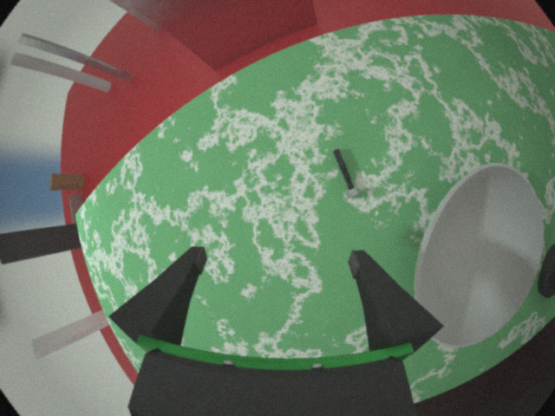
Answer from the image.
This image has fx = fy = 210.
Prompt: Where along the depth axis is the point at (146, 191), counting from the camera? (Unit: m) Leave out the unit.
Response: 0.28

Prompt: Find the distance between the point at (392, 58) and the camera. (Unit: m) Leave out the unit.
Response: 0.17

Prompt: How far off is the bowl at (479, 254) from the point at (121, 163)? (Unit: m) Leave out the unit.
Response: 0.57

